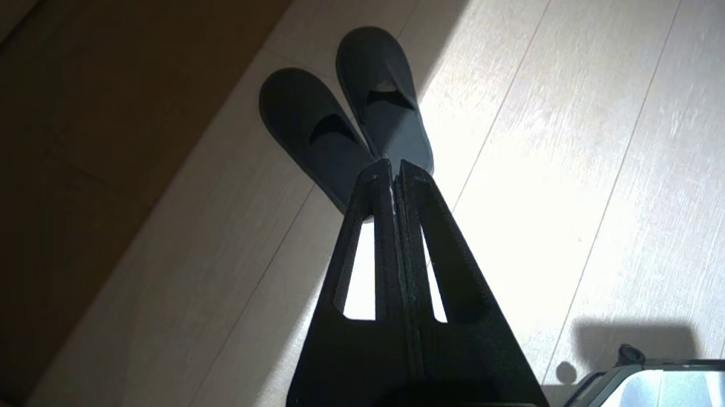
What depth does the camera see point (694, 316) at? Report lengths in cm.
roughly 65.2 cm
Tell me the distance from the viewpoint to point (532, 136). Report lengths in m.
roughly 0.730 m
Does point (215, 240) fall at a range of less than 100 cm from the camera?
yes
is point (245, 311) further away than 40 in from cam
no
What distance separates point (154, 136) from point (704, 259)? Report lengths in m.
roughly 0.814 m
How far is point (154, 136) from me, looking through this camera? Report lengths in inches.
roughly 28.4 in
